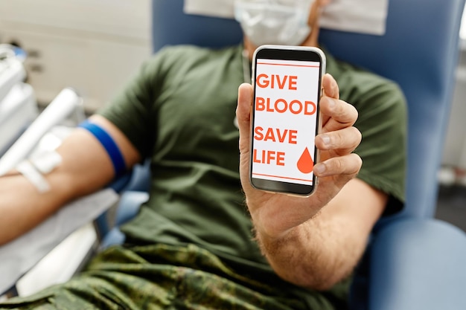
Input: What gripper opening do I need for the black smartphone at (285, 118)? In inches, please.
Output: 2.7 in
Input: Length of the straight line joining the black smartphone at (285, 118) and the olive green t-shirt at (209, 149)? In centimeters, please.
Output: 45.5 cm
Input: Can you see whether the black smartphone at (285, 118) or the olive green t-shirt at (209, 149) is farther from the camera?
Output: the olive green t-shirt
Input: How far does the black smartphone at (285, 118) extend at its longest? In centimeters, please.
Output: 15.0 cm
